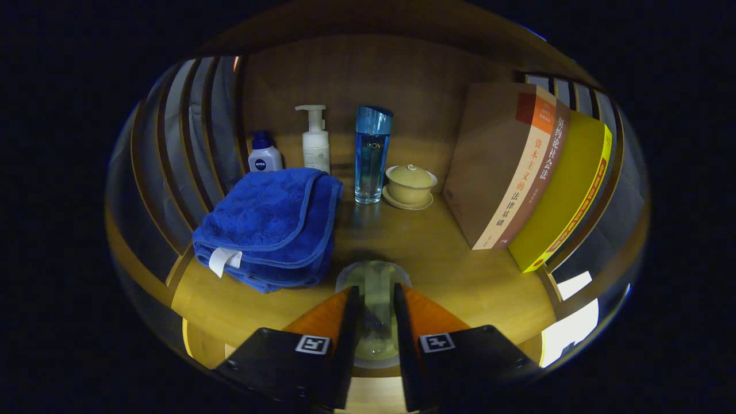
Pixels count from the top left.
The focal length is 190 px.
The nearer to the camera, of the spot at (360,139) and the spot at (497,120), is the spot at (497,120).
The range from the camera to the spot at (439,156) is thirty-six centimetres.
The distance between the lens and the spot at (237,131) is twenty-eight centimetres.
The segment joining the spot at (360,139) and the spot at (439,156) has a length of eighteen centimetres.
